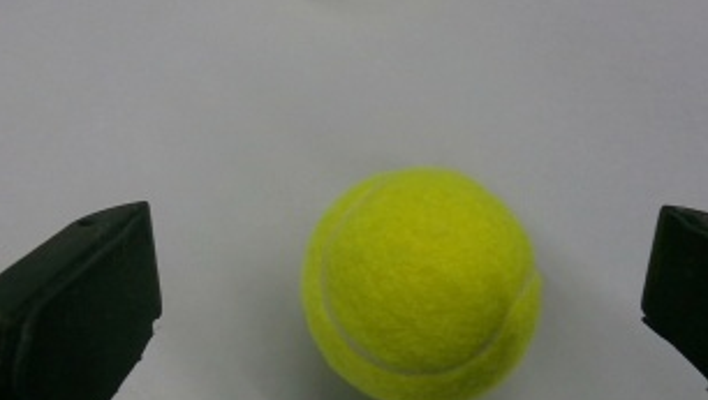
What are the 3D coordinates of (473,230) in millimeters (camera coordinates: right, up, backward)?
(28, -7, -117)

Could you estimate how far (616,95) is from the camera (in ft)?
0.727

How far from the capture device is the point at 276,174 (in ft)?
0.632

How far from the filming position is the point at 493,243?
0.117 meters

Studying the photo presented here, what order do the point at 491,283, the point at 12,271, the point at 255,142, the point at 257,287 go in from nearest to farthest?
the point at 12,271, the point at 491,283, the point at 257,287, the point at 255,142

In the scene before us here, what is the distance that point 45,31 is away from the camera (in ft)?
0.704

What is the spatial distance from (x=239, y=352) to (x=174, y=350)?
2.1cm

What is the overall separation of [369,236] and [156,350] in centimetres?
8.9

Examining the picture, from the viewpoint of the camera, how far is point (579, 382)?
0.550ft

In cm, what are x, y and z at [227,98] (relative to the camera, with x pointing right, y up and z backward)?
(-5.2, 4.2, -20.6)

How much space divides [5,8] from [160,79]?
8.1 centimetres

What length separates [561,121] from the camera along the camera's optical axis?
213 mm

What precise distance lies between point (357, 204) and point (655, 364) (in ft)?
0.409

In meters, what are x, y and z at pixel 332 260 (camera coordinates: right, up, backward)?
(-0.005, -0.015, -0.123)

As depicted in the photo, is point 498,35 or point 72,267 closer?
point 72,267

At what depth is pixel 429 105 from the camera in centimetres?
21.2

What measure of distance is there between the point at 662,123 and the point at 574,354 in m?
0.114

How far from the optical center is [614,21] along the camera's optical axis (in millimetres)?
241

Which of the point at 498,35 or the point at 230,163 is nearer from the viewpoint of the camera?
the point at 230,163

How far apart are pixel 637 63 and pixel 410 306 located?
0.622ft

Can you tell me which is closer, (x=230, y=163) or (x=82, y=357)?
(x=82, y=357)

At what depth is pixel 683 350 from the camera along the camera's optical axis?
0.275 ft

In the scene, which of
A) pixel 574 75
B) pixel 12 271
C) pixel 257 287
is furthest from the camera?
pixel 574 75
